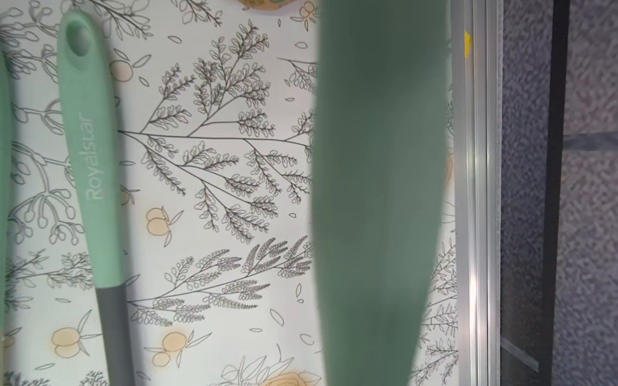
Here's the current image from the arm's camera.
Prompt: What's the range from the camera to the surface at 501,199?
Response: 11.4in

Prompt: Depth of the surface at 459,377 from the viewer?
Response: 9.5in

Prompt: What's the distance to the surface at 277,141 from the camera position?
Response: 7.6in

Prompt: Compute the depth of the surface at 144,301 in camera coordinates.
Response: 7.2in

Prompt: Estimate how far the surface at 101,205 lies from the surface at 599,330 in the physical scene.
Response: 12.5in

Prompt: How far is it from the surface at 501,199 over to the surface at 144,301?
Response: 11.4in

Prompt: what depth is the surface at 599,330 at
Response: 8.0in

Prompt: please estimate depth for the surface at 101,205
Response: 6.5in

